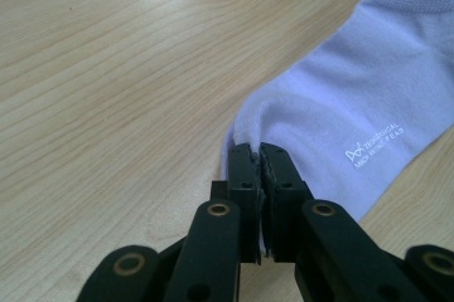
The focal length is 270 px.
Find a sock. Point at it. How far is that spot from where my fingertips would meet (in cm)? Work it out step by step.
Where the fingertips would meet: pixel (251, 156), depth ≈ 11.2 cm
Sock: pixel (356, 110), depth ≈ 15.1 cm
Forward = object depth - fingertip depth = 15.1 - 11.2 = 3.9 cm
Right of the fingertips ≈ 6.2 cm
Down from the fingertips ≈ -2.5 cm
Total distance = √(forward² + right² + down²) = √(3.9² + 6.2² + (-2.5)²) = 7.7 cm
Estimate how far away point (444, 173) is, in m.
0.155
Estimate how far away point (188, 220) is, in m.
0.132
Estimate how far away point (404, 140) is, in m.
0.154
